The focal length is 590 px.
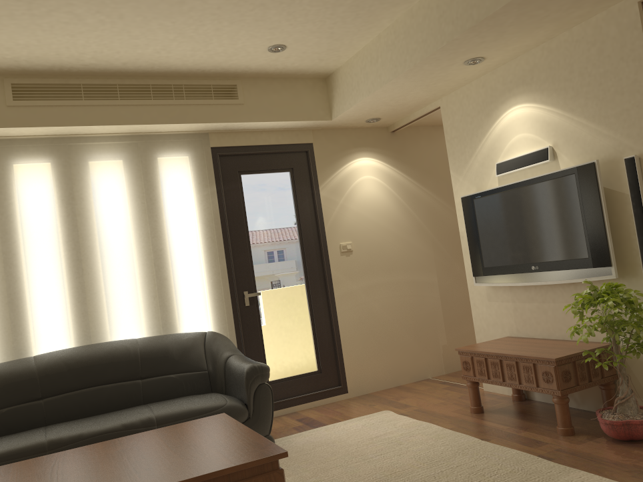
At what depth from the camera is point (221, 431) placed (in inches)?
122

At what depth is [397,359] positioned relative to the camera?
5.86 m

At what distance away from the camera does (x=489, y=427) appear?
410 centimetres

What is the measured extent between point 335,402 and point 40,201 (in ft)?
10.1

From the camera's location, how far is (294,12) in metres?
4.02

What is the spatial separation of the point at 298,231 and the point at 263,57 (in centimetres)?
165

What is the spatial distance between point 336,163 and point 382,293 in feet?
4.50

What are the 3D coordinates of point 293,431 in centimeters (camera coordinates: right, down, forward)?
(-23, 152, 471)

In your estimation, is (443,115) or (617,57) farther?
(443,115)

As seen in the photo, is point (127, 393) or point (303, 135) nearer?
point (127, 393)

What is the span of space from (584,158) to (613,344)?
4.07 feet

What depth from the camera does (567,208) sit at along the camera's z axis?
398 centimetres

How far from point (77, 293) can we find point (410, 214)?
10.7ft

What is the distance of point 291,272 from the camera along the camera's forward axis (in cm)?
556

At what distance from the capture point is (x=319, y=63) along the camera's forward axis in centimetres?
508

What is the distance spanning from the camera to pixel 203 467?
2.53m

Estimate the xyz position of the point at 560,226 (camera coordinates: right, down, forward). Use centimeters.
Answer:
(164, -10, 405)

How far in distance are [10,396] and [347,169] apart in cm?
347

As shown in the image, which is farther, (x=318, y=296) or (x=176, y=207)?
(x=318, y=296)

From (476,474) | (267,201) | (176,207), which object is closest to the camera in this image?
(476,474)

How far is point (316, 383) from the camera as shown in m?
5.51

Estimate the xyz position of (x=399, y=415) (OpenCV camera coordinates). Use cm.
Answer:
(63, 140, 474)

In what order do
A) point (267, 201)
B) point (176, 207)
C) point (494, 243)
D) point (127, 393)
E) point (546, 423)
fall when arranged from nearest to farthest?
point (546, 423), point (127, 393), point (494, 243), point (176, 207), point (267, 201)
